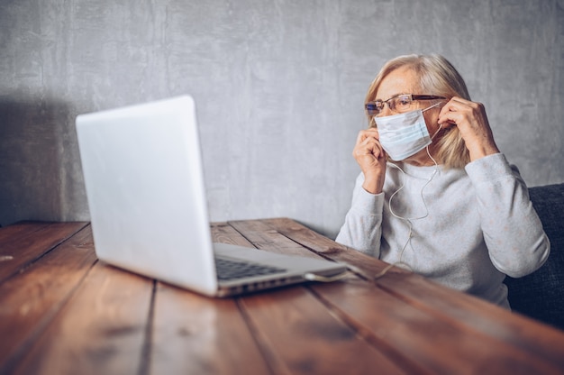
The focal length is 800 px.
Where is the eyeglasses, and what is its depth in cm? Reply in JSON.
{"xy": [397, 103], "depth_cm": 155.9}
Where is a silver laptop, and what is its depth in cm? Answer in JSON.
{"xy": [168, 204], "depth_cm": 99.4}
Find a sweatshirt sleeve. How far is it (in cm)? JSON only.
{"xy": [508, 217], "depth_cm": 136.3}
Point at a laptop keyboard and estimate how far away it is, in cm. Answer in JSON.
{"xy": [241, 269], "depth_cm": 108.8}
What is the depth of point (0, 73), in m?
1.854
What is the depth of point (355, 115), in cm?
204.0
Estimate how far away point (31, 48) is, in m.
1.861
